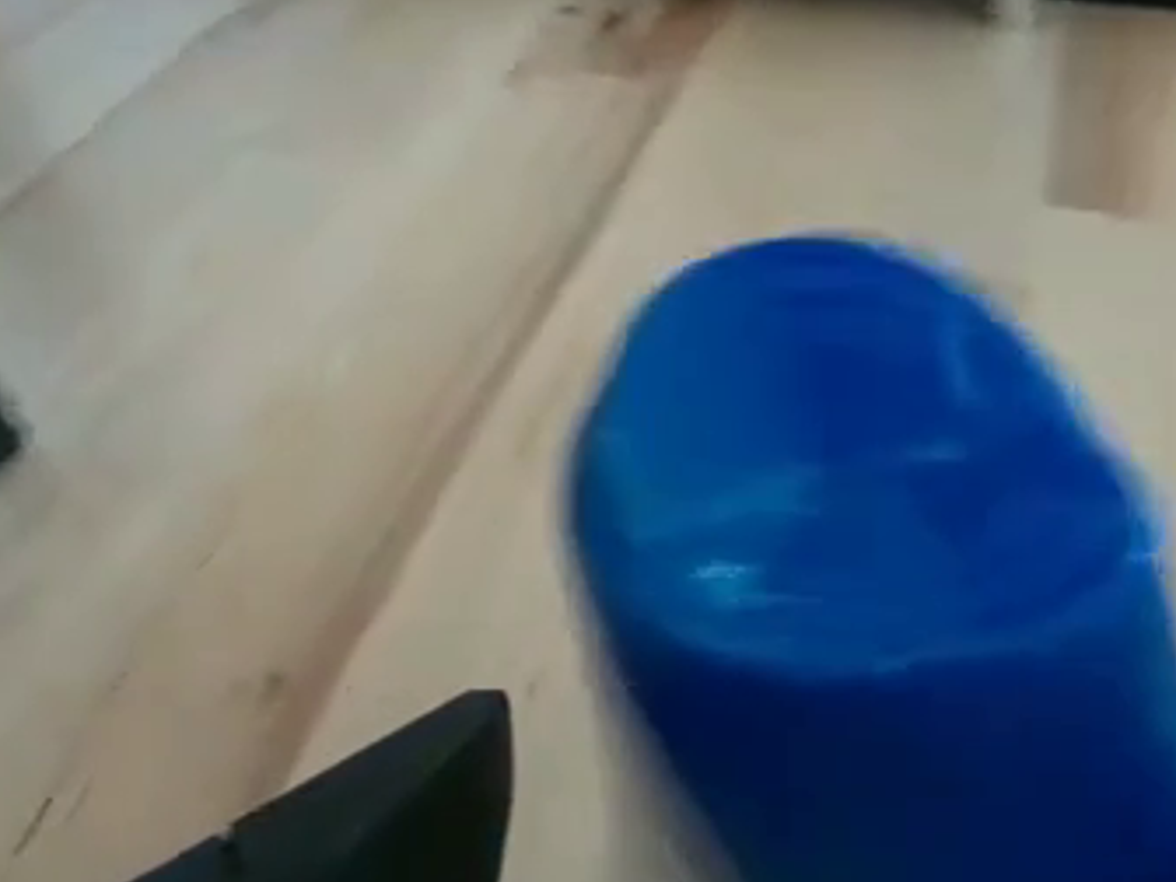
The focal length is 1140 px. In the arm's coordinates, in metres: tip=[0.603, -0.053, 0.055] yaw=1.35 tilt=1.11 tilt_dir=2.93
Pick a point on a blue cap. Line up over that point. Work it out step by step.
Blue cap: pixel (866, 537)
Spot straight below the gripper: (840, 732)
Error right in the picture: about -0.001 m
Error up in the picture: about -0.008 m, ignoring height (the point only appears above the landing spot because of the viewpoint)
Picture right, in the arm's axes = (cos(yaw), sin(yaw)) = (cos(1.35), sin(1.35)) = (0.219, 0.976)
Picture up, in the arm's axes = (-sin(yaw), cos(yaw)) = (-0.976, 0.219)
Move = error right * picture right + error up * picture up = -0.001 * (0.219, 0.976) + (-0.008) * (-0.976, 0.219) = (0.008, -0.003) m
Target = tip + move = (0.603, -0.053) + (0.008, -0.003) = (0.611, -0.056) m
Distance to move = sqrt(0.008^2 + (-0.003)^2) = 0.009 m
Lined up to begin with (within 0.02 m)? 0.009 < 0.02, so yes
